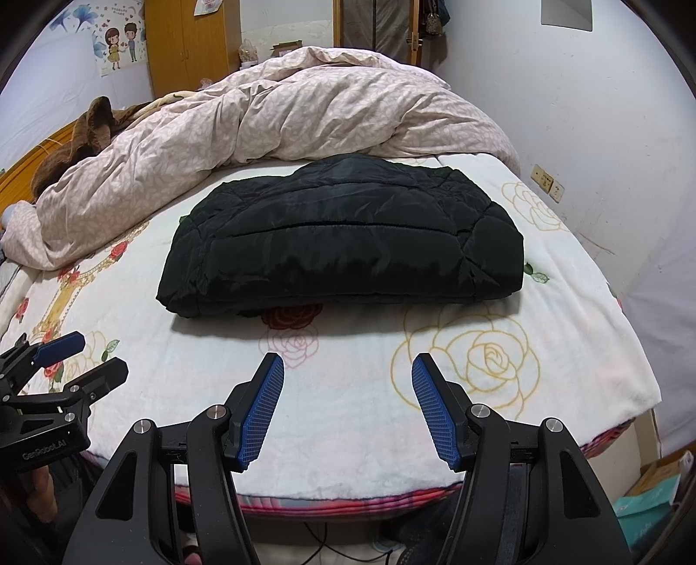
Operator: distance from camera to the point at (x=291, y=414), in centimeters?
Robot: 26.4 centimeters
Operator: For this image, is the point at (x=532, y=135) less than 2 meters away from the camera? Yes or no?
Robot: yes
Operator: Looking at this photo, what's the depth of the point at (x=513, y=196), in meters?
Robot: 0.454 meters
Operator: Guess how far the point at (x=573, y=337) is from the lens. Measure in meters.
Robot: 0.275 meters
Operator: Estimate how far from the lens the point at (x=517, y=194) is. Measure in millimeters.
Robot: 455 millimeters
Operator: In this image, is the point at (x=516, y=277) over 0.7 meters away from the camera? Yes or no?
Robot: no
